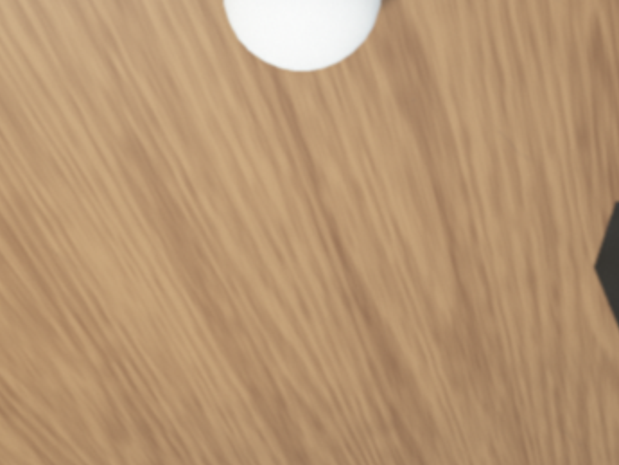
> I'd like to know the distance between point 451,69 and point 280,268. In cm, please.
about 9.6 cm
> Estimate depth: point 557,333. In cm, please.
about 31.4 cm
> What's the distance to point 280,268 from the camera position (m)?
about 0.290 m
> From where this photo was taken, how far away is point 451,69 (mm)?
about 237 mm
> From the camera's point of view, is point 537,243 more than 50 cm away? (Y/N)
N
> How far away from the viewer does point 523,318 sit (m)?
about 0.308 m
